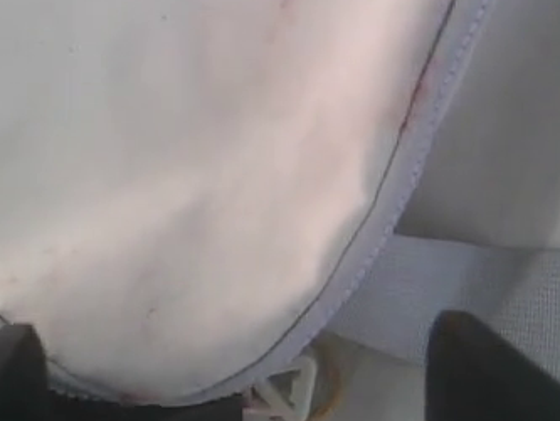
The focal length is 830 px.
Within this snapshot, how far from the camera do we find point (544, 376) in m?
0.10

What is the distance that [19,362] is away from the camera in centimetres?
10.5

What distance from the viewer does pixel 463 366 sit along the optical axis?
0.10m

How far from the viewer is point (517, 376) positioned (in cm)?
10.0

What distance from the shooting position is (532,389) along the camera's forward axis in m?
0.10

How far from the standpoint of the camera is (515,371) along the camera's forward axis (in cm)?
10.1

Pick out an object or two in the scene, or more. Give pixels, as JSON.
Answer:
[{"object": "cream triangular ring", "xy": [291, 394]}]

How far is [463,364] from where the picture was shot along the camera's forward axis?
0.10 metres
